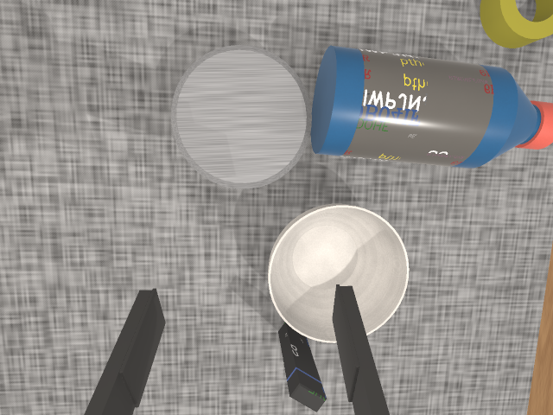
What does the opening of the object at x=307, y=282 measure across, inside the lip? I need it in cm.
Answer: 8.7
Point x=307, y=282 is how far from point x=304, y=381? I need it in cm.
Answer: 7.3
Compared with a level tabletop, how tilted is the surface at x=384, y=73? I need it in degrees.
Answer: 25
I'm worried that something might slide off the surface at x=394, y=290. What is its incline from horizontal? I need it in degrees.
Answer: 84
